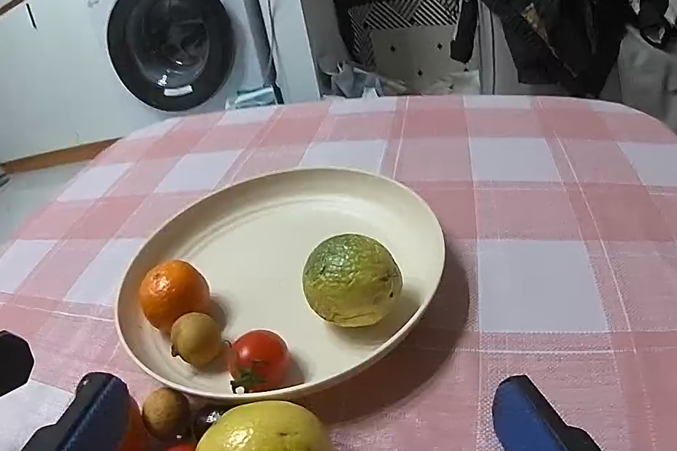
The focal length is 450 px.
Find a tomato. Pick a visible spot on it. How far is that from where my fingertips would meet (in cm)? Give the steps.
Where the fingertips would meet: pixel (315, 380), depth ≈ 12.9 cm
Tomato: pixel (260, 357), depth ≈ 21.7 cm
Ahead = object depth - fingertip depth = 21.7 - 12.9 = 8.8 cm
Right of the fingertips ≈ -2.6 cm
Down from the fingertips ≈ 1.3 cm
Total distance = √(ahead² + right² + down²) = √(8.8² + (-2.6)² + 1.3²) = 9.3 cm
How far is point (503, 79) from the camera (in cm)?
109.3
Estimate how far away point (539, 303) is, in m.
0.242
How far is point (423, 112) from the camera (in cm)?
47.0
